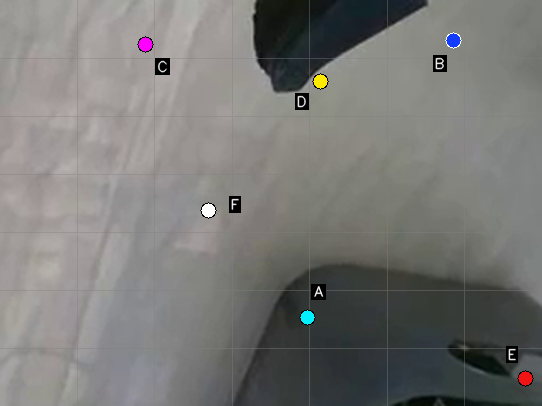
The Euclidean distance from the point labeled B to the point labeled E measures 12 cm.
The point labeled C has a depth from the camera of 23 cm.
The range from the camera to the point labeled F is 27 cm.
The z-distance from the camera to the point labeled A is 27 cm.
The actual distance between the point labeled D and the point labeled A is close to 9 cm.
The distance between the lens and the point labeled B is 26 cm.
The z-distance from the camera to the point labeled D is 26 cm.
